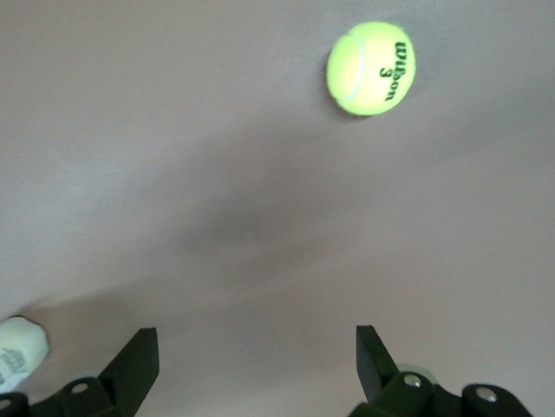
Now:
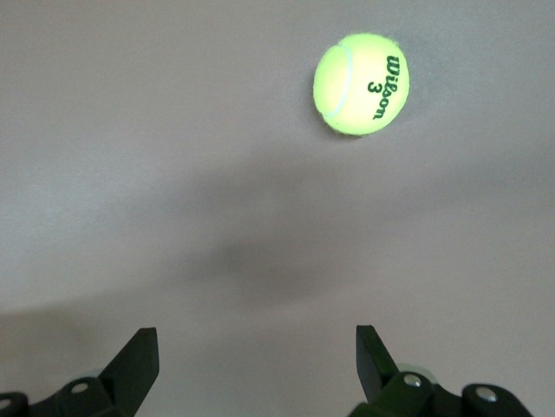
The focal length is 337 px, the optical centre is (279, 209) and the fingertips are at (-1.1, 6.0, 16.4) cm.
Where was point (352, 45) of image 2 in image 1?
[363, 35]
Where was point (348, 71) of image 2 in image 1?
[360, 60]
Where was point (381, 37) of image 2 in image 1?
[387, 24]
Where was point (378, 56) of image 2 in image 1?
[387, 43]
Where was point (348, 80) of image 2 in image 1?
[361, 68]
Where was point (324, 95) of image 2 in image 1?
[339, 83]
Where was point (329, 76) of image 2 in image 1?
[343, 65]
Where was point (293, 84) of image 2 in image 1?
[306, 71]
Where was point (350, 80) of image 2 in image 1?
[363, 68]
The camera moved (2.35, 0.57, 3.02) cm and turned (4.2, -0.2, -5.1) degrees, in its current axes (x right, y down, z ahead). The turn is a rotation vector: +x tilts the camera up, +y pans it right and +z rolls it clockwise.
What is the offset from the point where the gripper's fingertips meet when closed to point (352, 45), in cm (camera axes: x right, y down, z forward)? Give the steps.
Match in image 1: (363, 35)
Lens distortion: small
Corrected for the turn = (363, 35) rotated by (-4.2, 0.2, 5.1) degrees = (375, 73)
Shift in y = 73 - 45 = 28 px
Pixels from centre = 73 - 209 = -136 px
Depth = (focal length × move down - pixels from centre × move ahead) / shift = (337 × 0.57 - (-136) × 3.02) / 28 = (192.09 - (-410.72)) / 28 = 602.81 / 28 = 21.5 cm
Right of the camera = (x - centre x) × depth / focal length = (352 - 279) × 21.5 / 337 = 4.7 cm
Down from the camera = (y - centre y) × depth / focal length = (45 - 209) × 21.5 / 337 = -10.5 cm
Offset = (right, down, depth) - fingertips = (4.7, -10.5, 21.5) - (-1.1, 6.0, 16.4) = (5.8, -16.5, 5.1) cm
Is that point where the fingertips would close? no
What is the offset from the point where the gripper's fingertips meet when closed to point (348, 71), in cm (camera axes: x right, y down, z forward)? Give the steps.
Match in image 1: (360, 60)
Lens distortion: small
Corrected for the turn = (360, 60) rotated by (-4.2, 0.2, 5.1) degrees = (370, 96)
Shift in y = 96 - 71 = 25 px
Pixels from centre = 96 - 209 = -113 px
Depth = (focal length × move down - pixels from centre × move ahead) / shift = (337 × 0.57 - (-113) × 3.02) / 25 = (192.09 - (-341.26)) / 25 = 533.35 / 25 = 21.3 cm
Right of the camera = (x - centre x) × depth / focal length = (348 - 279) × 21.3 / 337 = 4.4 cm
Down from the camera = (y - centre y) × depth / focal length = (71 - 209) × 21.3 / 337 = -8.7 cm
Offset = (right, down, depth) - fingertips = (4.4, -8.7, 21.3) - (-1.1, 6.0, 16.4) = (5.5, -14.7, 4.9) cm
Is that point where the fingertips would close? no
